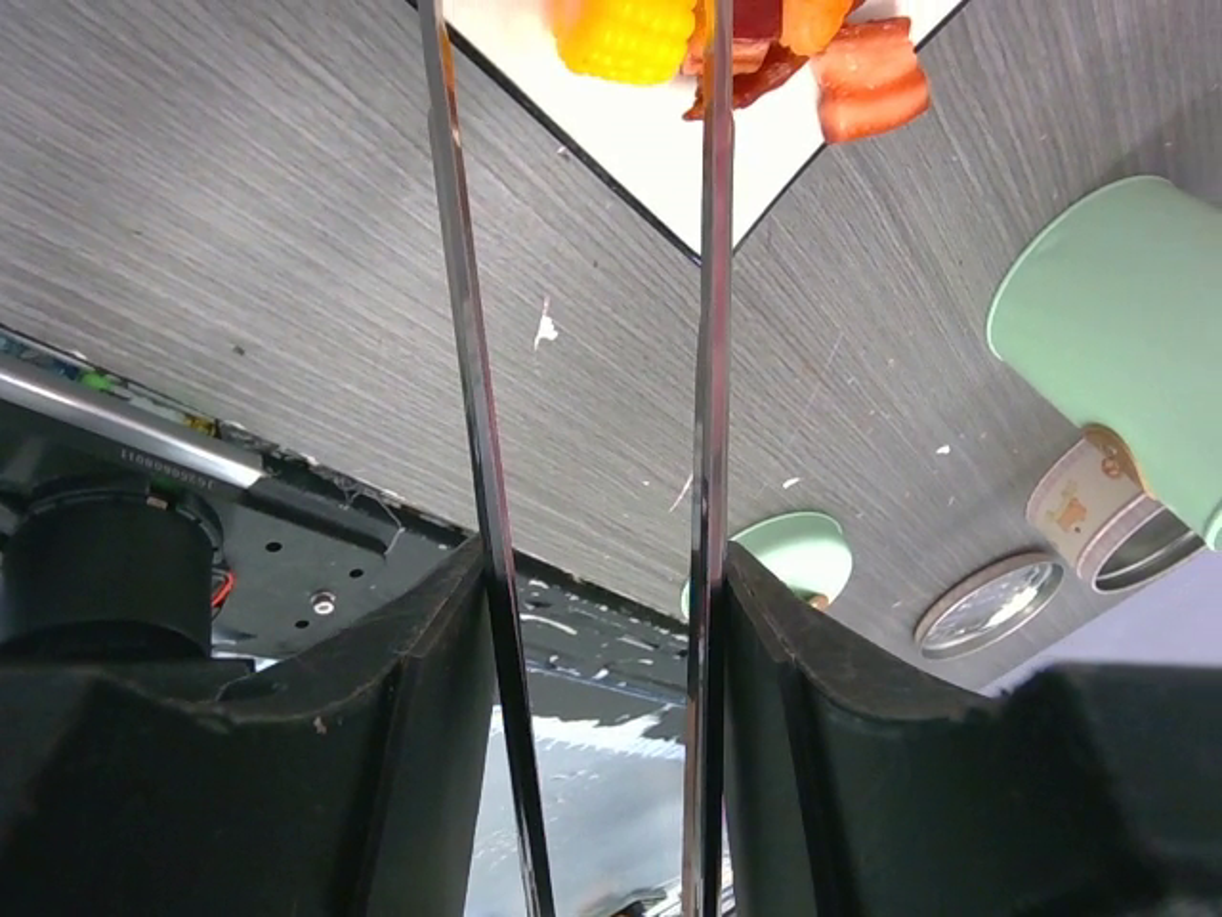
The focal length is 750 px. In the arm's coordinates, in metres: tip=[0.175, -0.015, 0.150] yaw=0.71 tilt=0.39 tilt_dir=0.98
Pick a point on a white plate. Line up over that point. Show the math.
White plate: pixel (631, 128)
Where the gripper would land: (447, 228)
Gap right in the image ≈ 0.054 m
Gap up in the image ≈ 0.033 m
Image right, in the arm's axes = (cos(yaw), sin(yaw)) = (cos(0.71), sin(0.71)) = (0.758, 0.652)
Image up, in the arm's axes = (-sin(yaw), cos(yaw)) = (-0.652, 0.758)
Move = gap right * image right + gap up * image up = 0.054 * (0.758, 0.652) + 0.033 * (-0.652, 0.758) = (0.019, 0.060) m
Target = tip + move = (0.175, -0.015) + (0.019, 0.060) = (0.194, 0.045) m
Distance to move = sqrt(0.019^2 + 0.060^2) = 0.063 m
Lined up to begin with (within 0.02 m)? 0.063 >= 0.02, so no
